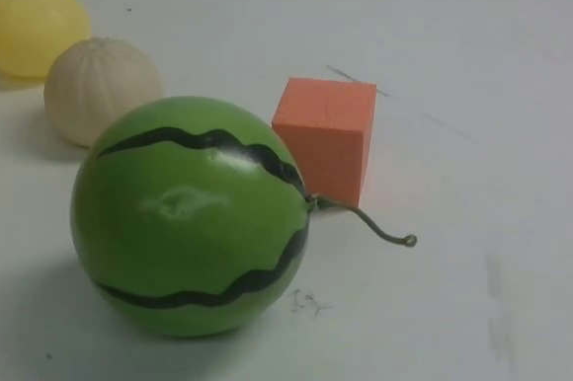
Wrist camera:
The breadth of the green ball is about 69 millimetres.
The green ball is at a depth of 247 millimetres.
